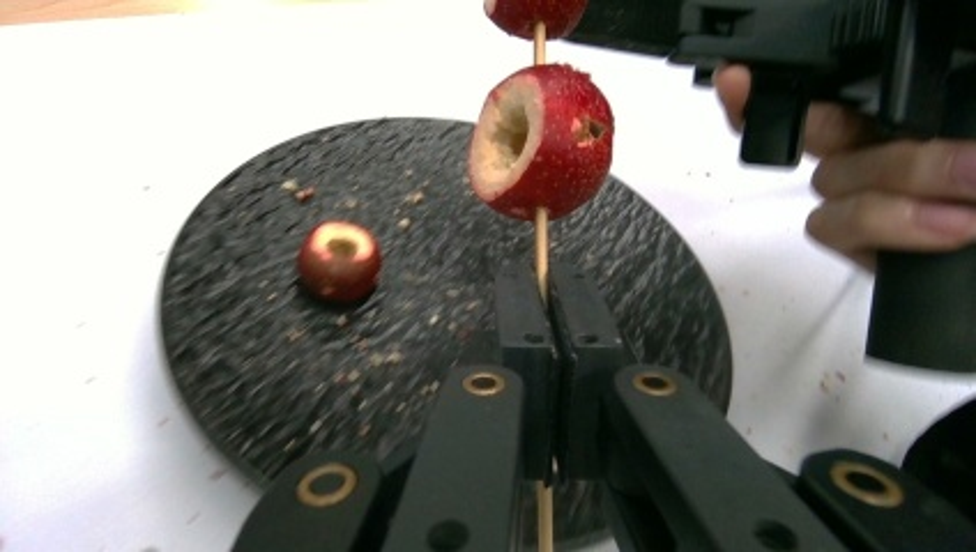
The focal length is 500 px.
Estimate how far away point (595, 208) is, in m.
0.246
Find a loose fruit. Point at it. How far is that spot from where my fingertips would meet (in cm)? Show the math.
Where the fingertips would meet: pixel (531, 309), depth ~ 11.4 cm
Loose fruit: pixel (339, 263), depth ~ 17.4 cm
Ahead = object depth - fingertip depth = 17.4 - 11.4 = 6.0 cm
Right of the fingertips ~ -6.2 cm
Down from the fingertips ~ -1.2 cm
Distance = sqrt(ahead**2 + right**2 + down**2) = sqrt(6.0**2 + (-6.2)**2 + (-1.2)**2) = 8.7 cm
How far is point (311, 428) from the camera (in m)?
0.142
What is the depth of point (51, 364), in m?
0.157
